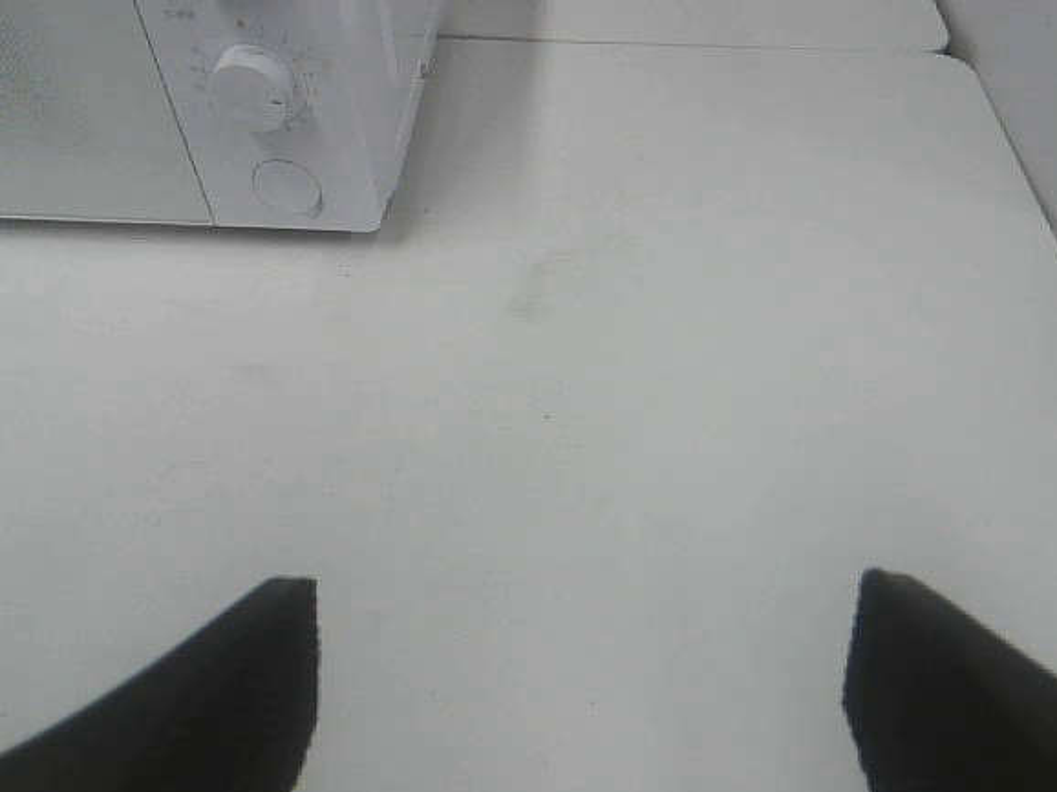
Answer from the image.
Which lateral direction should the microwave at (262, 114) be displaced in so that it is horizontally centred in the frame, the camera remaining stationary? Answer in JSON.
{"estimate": "right"}
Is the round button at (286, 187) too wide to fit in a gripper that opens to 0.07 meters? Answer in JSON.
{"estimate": false}
